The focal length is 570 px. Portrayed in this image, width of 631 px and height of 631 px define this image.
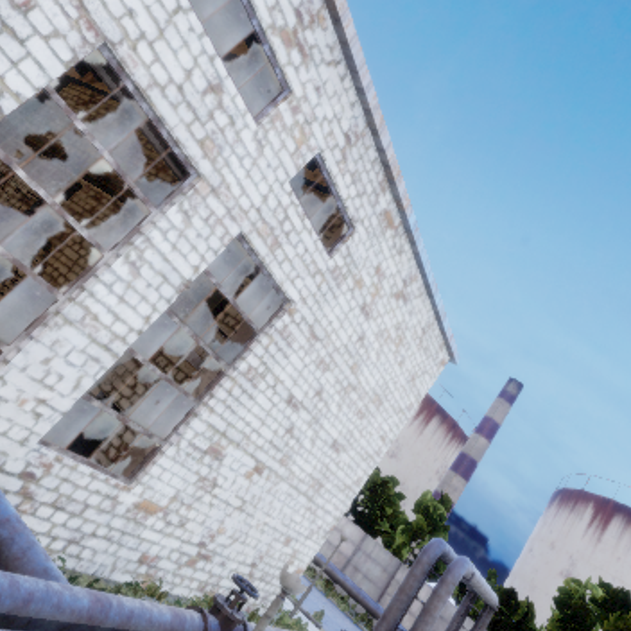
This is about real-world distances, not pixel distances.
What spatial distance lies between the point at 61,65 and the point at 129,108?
2004mm

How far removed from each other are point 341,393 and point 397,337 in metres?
2.72

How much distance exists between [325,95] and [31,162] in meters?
15.8

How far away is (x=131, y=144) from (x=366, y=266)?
1115 centimetres

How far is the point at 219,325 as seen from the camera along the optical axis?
623 inches

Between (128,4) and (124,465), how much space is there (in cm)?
984

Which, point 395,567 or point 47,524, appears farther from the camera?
point 395,567

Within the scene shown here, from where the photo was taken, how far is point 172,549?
1527cm

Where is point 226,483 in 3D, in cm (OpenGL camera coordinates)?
(-211, -411, -1567)

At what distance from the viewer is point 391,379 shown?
66.1 ft

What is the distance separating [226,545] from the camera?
17.0m

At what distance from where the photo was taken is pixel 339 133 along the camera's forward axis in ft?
41.6

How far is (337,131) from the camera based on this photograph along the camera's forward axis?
1262 cm

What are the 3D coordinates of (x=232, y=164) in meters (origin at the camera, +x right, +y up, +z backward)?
(-1.54, 2.95, -11.00)

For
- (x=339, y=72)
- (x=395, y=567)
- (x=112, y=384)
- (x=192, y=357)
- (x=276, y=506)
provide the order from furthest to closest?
(x=395, y=567)
(x=276, y=506)
(x=112, y=384)
(x=192, y=357)
(x=339, y=72)

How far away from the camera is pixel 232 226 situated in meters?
11.7

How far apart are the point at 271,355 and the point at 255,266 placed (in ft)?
7.48

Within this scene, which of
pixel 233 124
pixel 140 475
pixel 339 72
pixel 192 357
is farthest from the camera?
pixel 192 357

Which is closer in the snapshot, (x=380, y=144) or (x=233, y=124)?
(x=233, y=124)

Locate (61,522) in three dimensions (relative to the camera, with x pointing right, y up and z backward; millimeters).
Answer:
(-4666, -3787, -12254)

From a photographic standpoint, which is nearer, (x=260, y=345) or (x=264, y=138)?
(x=264, y=138)

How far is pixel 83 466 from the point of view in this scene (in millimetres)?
11967

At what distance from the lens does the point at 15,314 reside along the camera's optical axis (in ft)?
57.1
